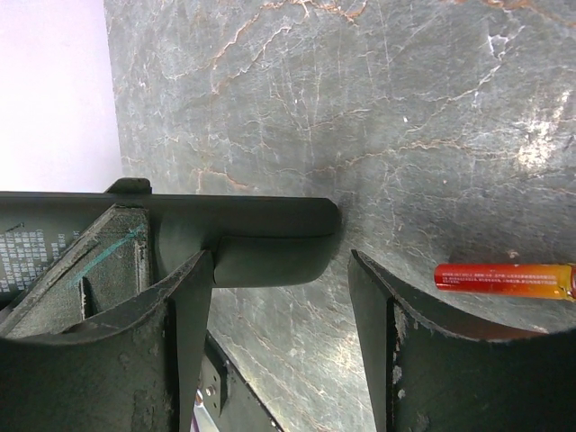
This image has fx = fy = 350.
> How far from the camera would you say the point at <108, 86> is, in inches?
approx. 20.7 inches
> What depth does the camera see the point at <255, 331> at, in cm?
approx. 28.2 centimetres
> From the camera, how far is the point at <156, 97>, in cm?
approx. 35.5 centimetres
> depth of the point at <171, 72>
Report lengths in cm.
approx. 31.2 centimetres
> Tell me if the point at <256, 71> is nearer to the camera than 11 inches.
yes
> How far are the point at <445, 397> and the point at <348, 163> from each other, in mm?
approx. 120 millimetres
